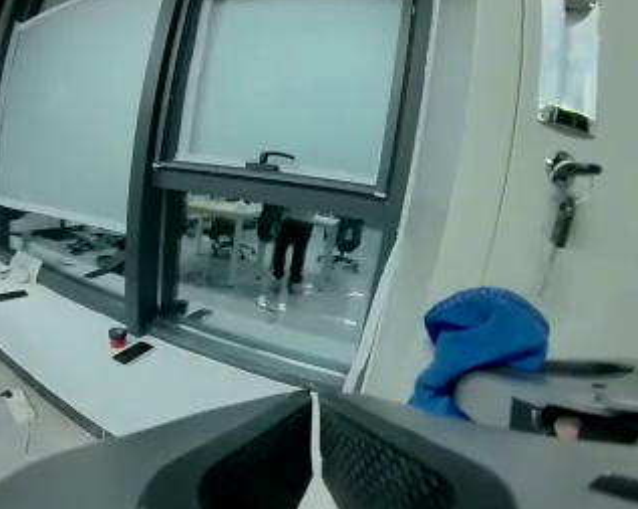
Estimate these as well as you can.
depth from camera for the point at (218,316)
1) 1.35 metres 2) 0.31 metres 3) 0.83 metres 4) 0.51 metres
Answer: 1
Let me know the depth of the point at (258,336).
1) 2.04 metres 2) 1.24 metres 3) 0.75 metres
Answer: 2
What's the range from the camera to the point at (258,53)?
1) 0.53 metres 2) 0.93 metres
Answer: 2
